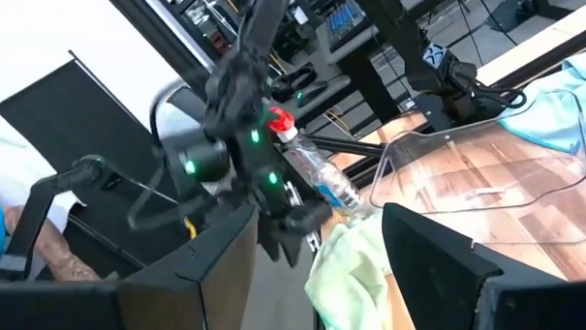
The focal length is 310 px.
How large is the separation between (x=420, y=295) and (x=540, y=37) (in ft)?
2.64

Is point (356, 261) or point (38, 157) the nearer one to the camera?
point (356, 261)

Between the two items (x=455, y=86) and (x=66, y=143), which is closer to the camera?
(x=455, y=86)

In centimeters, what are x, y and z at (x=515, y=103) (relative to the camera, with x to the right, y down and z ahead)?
(39.0, -10.8, 54.0)

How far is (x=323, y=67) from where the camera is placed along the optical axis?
123.2 centimetres

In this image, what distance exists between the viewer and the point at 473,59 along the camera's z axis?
7.426 feet

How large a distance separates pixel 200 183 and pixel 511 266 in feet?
1.13

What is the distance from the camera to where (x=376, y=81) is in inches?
40.42

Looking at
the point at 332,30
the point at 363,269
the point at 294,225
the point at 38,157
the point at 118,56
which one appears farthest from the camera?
the point at 118,56

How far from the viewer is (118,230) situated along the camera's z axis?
2.17 m

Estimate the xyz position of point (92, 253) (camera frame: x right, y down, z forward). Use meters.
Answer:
(-1.296, 0.570, 2.022)

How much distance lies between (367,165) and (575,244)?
388 mm

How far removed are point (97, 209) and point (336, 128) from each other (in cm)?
197.1

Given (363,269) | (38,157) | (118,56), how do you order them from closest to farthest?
(363,269)
(38,157)
(118,56)

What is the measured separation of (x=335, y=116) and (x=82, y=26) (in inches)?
87.64

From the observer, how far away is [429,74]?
539mm

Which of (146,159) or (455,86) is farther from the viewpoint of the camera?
(146,159)

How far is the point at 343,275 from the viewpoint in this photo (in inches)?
18.65

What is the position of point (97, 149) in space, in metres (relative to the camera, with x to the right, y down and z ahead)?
(-1.390, -0.110, 2.219)

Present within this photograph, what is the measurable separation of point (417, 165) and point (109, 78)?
281.9 cm

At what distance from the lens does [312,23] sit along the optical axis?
2.15 meters

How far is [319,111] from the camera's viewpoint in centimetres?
107.9

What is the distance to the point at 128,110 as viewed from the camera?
240.8cm
